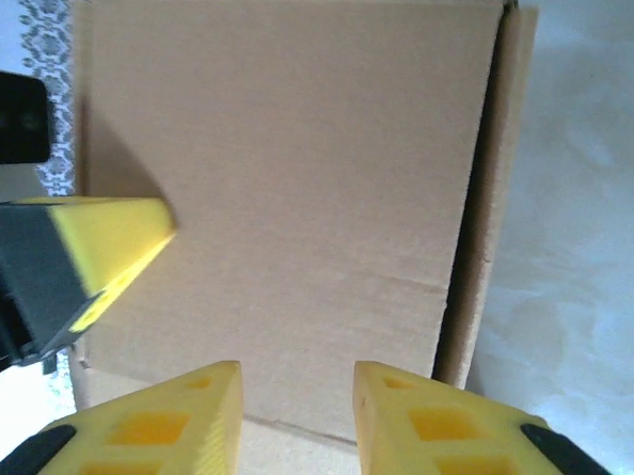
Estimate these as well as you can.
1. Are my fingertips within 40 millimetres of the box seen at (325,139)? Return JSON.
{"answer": false}
